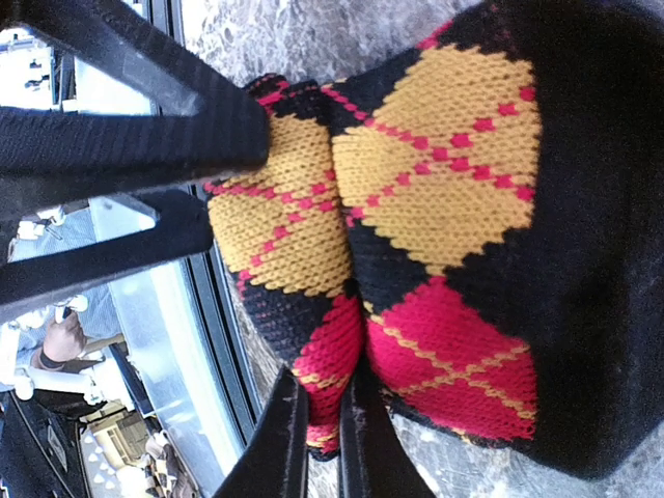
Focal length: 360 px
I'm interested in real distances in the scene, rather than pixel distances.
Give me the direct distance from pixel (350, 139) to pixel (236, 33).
Roughly 8 cm in a straight line.
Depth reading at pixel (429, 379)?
Somewhere near 6 cm.
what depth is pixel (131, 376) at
The camera is 69 cm from pixel (131, 376).
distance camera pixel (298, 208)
Roughly 6 cm.
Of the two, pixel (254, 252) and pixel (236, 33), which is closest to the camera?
Going with pixel (254, 252).
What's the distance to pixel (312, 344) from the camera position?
Its depth is about 7 cm.
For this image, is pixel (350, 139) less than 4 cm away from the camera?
No
